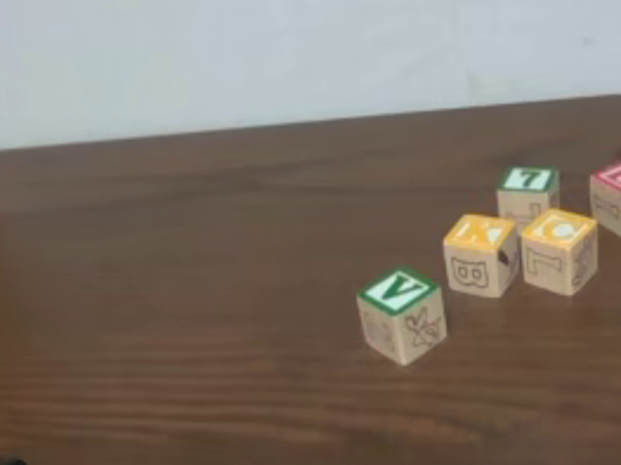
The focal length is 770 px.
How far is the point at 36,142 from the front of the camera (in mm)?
733

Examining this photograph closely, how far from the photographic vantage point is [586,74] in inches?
22.59

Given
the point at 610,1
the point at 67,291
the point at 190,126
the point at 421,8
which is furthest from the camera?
the point at 190,126

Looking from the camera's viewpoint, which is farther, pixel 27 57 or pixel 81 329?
pixel 27 57

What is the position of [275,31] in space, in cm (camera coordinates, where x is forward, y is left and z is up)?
(61.9, 2.6, 16.0)

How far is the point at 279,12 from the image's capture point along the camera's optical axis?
0.610m

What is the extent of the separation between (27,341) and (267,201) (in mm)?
177

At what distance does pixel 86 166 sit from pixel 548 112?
1.251 ft

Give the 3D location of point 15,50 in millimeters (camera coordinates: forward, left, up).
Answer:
(688, 249, 156)

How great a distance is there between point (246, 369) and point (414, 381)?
0.286 ft

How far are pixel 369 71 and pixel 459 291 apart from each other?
0.271 meters

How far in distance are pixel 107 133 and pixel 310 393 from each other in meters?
0.425

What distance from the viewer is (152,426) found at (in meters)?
0.367

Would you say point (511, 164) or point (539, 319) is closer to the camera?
point (539, 319)

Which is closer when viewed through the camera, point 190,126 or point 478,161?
point 478,161

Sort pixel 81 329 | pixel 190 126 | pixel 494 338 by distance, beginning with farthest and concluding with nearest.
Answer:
1. pixel 190 126
2. pixel 81 329
3. pixel 494 338

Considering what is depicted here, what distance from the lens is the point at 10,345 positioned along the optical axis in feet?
1.486

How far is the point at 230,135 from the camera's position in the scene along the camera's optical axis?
0.659 metres

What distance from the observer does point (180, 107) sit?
0.678 m

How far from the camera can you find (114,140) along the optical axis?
0.702 meters

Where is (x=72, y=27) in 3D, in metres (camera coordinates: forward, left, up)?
(0.662, 0.195, 0.171)

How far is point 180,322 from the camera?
1.430 feet

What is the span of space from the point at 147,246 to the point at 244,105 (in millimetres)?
191
